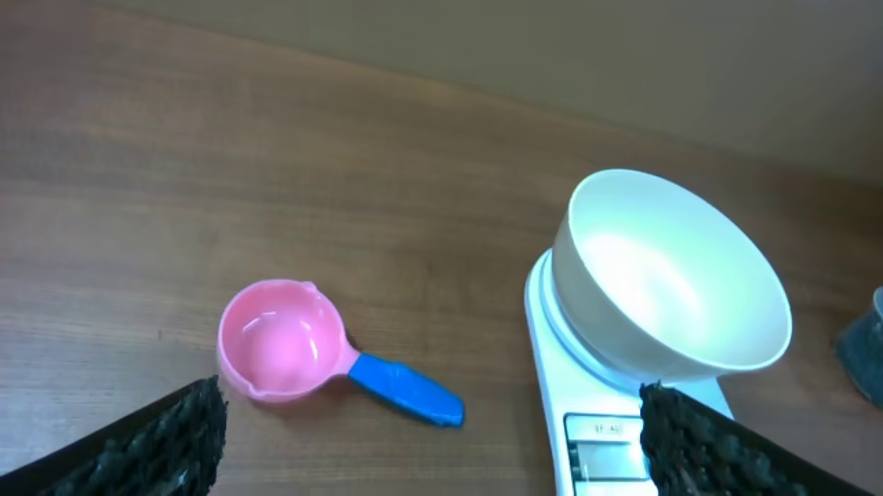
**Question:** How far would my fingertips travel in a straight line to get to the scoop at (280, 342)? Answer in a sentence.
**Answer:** Measured at the fingertips, my distance to the scoop at (280, 342) is 0.221 metres.

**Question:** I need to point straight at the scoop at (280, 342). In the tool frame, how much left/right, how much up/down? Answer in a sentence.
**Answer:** The sideways and vertical offset from the gripper's axis to the scoop at (280, 342) is 0.104 metres to the left and 0.109 metres down.

